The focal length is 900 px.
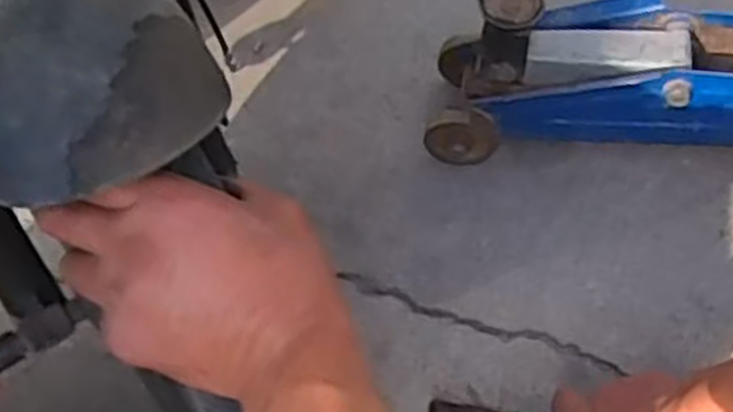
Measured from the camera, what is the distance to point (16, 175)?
39.9cm

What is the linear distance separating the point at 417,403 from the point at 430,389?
1.5 cm

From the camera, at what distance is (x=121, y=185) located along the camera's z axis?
39.7 cm

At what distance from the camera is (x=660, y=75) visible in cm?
71.5

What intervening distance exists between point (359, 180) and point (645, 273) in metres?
0.27

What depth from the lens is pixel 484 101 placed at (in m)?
0.78

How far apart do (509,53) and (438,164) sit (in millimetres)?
134

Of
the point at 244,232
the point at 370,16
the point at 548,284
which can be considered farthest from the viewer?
the point at 370,16

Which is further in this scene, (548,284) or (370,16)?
(370,16)

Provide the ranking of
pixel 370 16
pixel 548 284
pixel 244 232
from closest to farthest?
pixel 244 232, pixel 548 284, pixel 370 16

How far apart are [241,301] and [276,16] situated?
0.64 meters

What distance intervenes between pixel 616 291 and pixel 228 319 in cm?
44.3

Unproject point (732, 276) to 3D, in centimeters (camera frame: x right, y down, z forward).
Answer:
(30.9, 6.0, 73.1)

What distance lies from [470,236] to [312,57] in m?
0.27

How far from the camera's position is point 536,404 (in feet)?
2.31

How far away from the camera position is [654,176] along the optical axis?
0.80 meters

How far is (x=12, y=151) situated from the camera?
0.40 meters

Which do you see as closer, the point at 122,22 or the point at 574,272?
the point at 122,22

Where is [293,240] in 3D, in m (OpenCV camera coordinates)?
(-0.031, 0.015, 0.408)

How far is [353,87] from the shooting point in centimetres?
90.9

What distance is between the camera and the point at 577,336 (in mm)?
730

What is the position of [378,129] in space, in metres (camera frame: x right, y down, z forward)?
(0.013, -0.075, 0.873)
